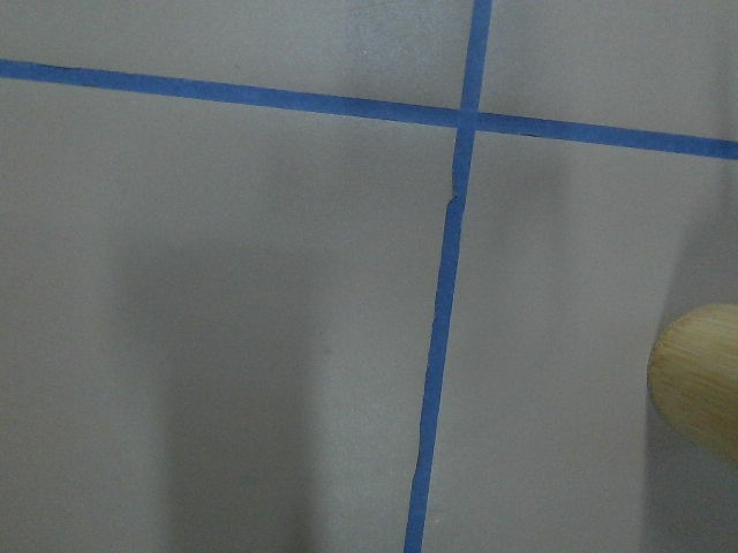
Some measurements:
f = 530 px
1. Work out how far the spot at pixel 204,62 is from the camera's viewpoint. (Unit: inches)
11.6 inches.
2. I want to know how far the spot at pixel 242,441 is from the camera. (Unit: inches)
12.2 inches.
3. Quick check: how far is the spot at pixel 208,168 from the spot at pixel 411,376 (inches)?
6.5 inches.
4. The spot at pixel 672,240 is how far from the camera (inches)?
11.8 inches.
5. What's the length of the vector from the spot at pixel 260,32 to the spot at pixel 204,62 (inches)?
1.4 inches.
